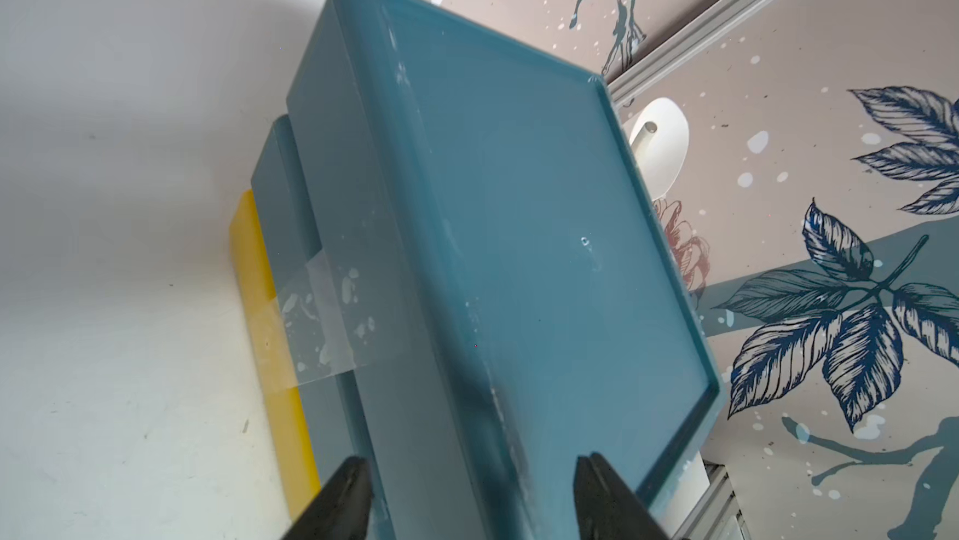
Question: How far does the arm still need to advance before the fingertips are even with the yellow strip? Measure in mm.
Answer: Close to 82 millimeters.

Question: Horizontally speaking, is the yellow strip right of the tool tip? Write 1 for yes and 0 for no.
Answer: 0

